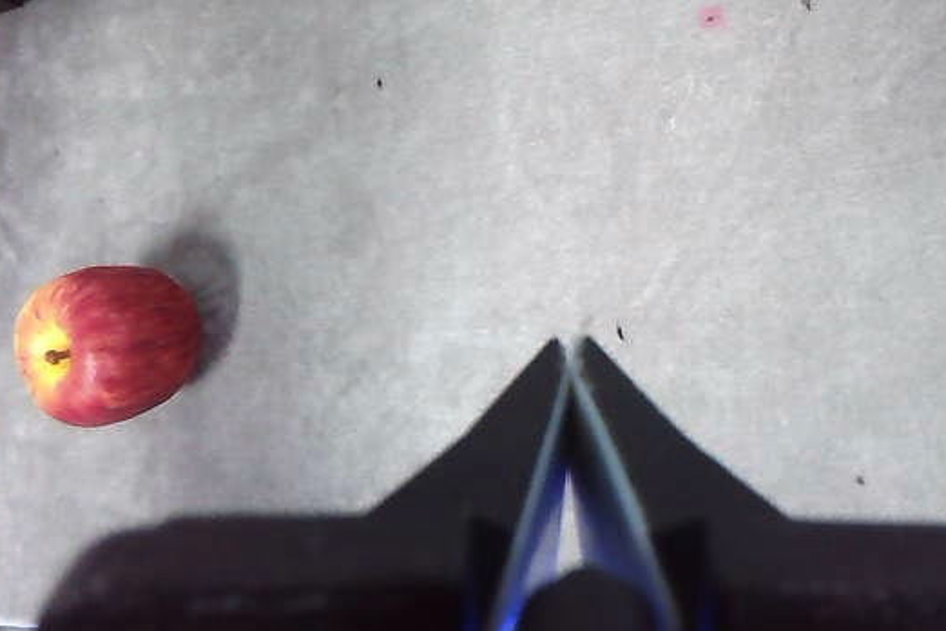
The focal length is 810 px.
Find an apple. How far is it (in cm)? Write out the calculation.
Position in the image: (107, 334)
Edges: (84, 268), (133, 414)
Span in pixels = sqrt((133 - 84)**2 + (414 - 268)**2) = 154 px
Real span ~ 7.0 cm
Depth = focal length * real span / span in pixels = 810 * 7.0 / 154 = 36.8 cm
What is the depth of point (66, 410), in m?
0.365
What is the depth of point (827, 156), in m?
0.310
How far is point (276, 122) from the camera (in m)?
0.409
